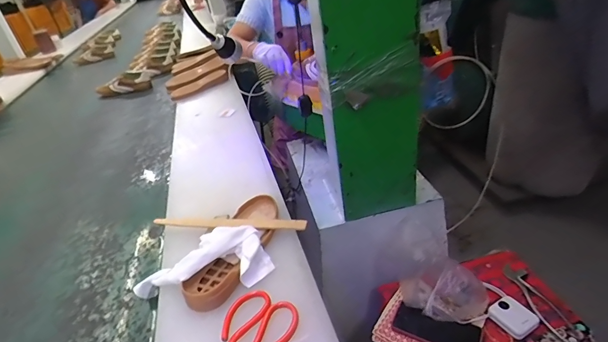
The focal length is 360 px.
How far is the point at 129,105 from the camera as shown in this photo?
1.589 m

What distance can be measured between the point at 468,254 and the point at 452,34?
1.643 metres

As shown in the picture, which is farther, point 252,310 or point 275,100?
point 275,100

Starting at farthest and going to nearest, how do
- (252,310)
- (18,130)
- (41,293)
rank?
(18,130), (41,293), (252,310)

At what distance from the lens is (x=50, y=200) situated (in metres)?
0.978

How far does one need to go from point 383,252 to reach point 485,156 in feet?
4.429

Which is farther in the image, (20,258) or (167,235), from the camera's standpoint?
(20,258)

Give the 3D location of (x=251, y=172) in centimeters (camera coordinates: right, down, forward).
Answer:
(-12.8, 0.4, 88.1)

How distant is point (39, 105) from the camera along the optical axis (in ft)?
5.982

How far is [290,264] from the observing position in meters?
0.592

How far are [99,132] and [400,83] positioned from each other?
1.186 metres

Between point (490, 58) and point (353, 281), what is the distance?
2041 mm

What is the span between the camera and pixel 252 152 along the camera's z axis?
36.69 inches

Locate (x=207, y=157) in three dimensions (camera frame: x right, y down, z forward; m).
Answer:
(-0.259, -0.037, 0.969)

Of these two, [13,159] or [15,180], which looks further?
[13,159]

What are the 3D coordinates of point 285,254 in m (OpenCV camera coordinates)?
(-0.032, 0.141, 0.612)

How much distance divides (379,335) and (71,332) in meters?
0.579

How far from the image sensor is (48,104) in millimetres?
1838

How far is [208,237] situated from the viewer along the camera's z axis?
613 millimetres

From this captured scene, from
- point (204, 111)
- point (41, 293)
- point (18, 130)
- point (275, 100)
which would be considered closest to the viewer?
point (41, 293)

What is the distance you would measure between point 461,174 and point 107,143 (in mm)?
1905

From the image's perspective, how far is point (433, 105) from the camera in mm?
718

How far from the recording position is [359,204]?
807 mm
